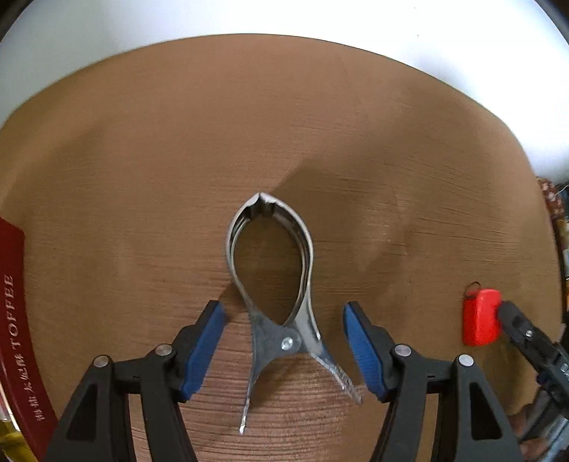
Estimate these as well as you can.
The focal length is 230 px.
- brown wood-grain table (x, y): (x=287, y=114)
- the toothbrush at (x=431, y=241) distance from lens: Toothbrush not visible.
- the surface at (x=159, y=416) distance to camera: 3.9 cm.
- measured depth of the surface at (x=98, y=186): 13.6 cm.
